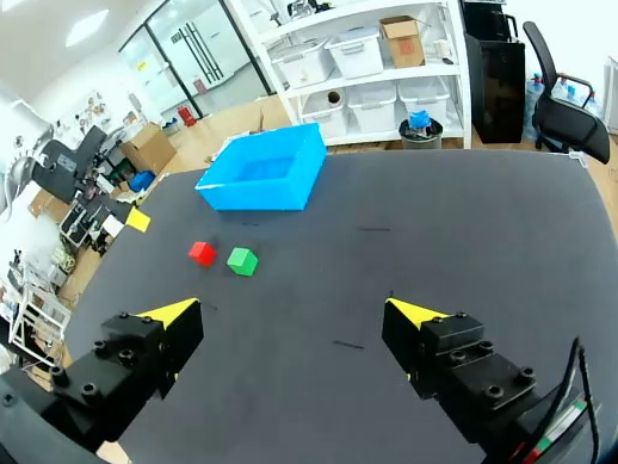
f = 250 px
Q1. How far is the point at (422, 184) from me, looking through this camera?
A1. Roughly 0.356 m

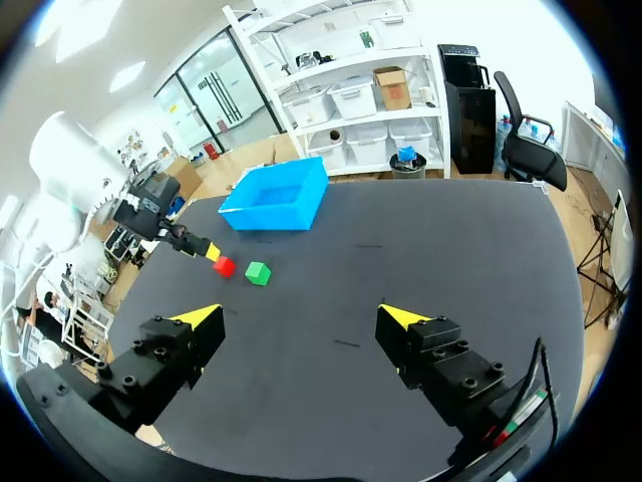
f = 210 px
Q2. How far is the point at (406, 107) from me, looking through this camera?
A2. Roughly 1.058 m

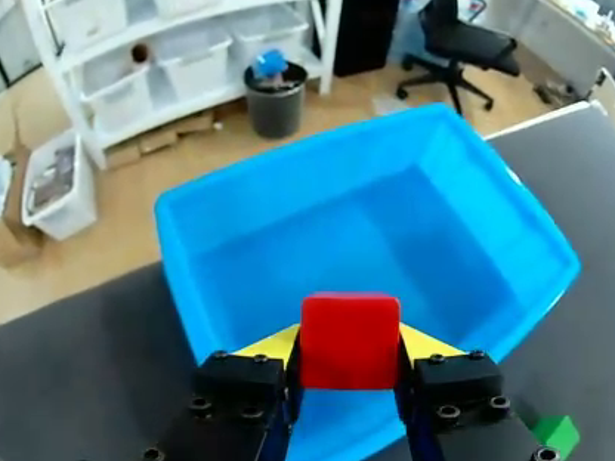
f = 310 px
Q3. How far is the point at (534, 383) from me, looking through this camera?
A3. Roughly 0.178 m

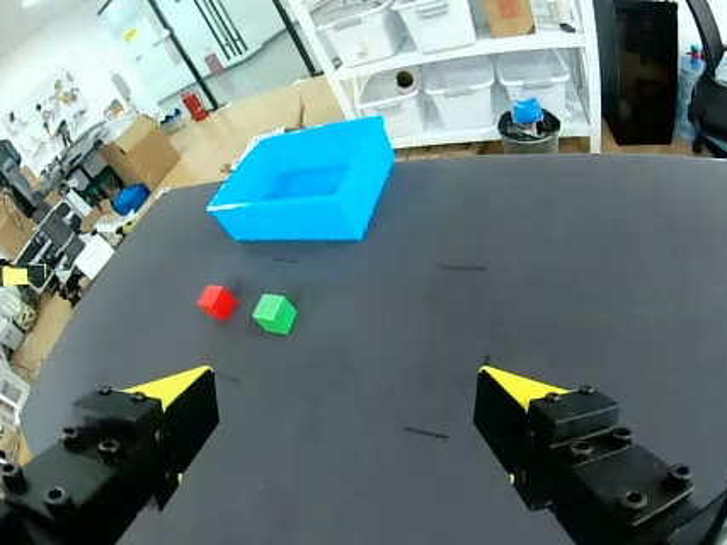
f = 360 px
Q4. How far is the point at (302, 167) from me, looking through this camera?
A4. Roughly 0.561 m

